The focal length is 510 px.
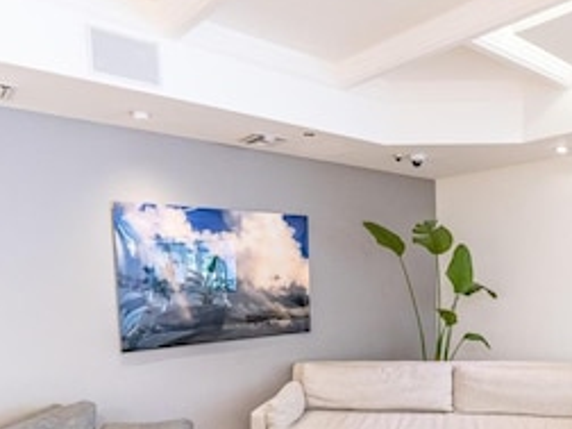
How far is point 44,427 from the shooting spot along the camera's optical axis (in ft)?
9.16

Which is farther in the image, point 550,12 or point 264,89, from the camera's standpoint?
point 264,89

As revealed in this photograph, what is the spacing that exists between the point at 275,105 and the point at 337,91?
0.50m

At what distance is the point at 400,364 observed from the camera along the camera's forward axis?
12.3 ft

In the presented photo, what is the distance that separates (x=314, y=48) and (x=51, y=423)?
101 inches

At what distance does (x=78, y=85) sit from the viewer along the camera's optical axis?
9.99ft

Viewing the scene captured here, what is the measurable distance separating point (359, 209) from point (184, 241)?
1620 mm

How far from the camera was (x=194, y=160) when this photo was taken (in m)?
4.05

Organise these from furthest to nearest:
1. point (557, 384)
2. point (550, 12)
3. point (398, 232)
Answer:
point (398, 232) → point (557, 384) → point (550, 12)

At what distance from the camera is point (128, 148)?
3.84 metres

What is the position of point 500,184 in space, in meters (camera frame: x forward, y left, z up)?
(4.53, -2.03, 0.28)

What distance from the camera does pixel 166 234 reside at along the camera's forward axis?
3.86 meters

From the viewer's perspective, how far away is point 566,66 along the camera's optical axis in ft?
10.5

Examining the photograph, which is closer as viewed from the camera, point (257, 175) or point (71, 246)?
point (71, 246)

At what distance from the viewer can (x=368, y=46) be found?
328 centimetres

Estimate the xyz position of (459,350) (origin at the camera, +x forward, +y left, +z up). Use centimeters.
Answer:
(485, -181, -140)

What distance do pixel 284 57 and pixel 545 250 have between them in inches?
104

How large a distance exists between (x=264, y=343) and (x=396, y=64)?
7.73 feet

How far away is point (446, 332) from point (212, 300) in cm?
231

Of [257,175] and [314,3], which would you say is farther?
[257,175]

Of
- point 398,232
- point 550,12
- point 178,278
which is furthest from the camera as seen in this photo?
point 398,232

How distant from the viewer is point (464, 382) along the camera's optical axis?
11.6 ft

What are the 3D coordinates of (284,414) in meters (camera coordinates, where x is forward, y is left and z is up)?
(3.48, -0.02, -1.40)
